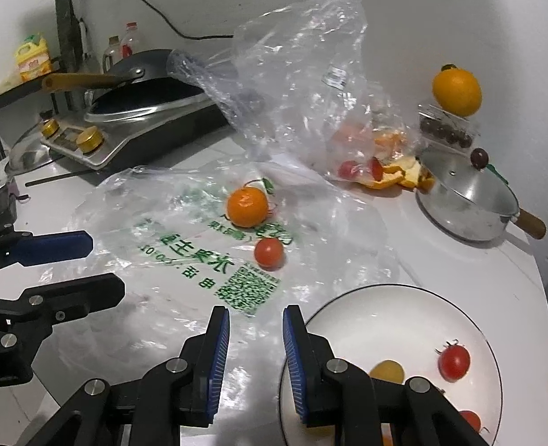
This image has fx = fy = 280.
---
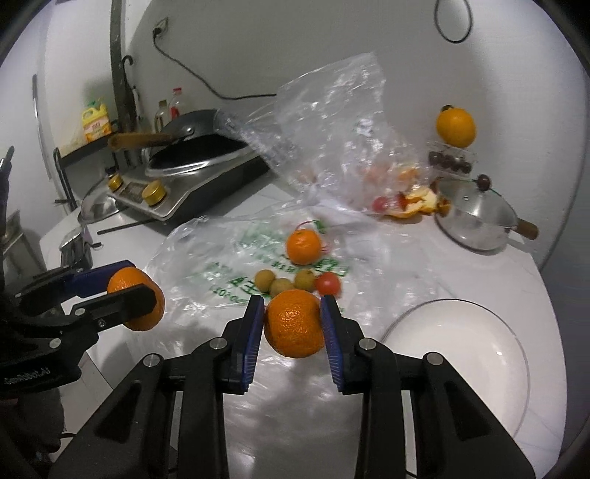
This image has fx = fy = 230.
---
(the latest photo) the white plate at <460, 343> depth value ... 166 mm
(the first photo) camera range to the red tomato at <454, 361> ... 156 mm
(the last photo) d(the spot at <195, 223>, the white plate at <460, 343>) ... 337 mm
